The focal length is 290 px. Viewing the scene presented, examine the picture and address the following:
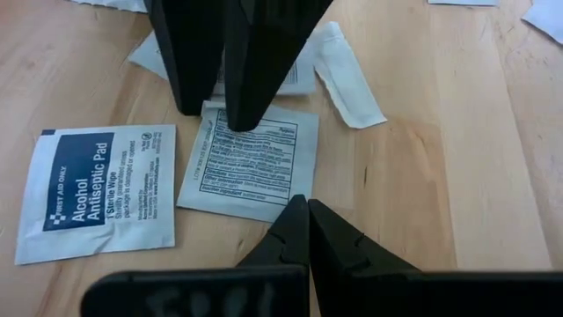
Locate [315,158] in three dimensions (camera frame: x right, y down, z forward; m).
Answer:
(0.013, -0.001, 0.120)

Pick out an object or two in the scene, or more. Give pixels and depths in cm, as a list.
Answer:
- bench (457, 176): 12.7 cm
- text-printed packet (251, 158): 11.4 cm

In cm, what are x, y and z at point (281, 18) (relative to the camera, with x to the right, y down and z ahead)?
(-0.1, -4.1, 8.1)

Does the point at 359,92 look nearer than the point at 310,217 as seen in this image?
No

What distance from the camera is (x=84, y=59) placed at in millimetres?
121

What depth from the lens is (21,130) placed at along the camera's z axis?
10.6 cm

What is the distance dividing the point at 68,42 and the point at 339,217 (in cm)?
13.6

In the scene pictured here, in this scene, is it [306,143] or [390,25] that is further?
[390,25]

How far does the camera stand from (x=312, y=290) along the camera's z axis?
9.9 cm

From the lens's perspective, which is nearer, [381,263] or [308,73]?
[381,263]

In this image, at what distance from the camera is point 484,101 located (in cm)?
14.7

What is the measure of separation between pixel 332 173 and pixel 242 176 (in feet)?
0.121

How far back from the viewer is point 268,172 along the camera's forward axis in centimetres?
11.4

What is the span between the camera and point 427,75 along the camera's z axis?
0.485 ft

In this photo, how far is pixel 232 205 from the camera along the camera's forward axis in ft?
0.350

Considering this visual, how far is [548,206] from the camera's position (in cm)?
12.8

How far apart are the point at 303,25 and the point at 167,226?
0.081 m

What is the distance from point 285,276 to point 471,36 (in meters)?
0.190
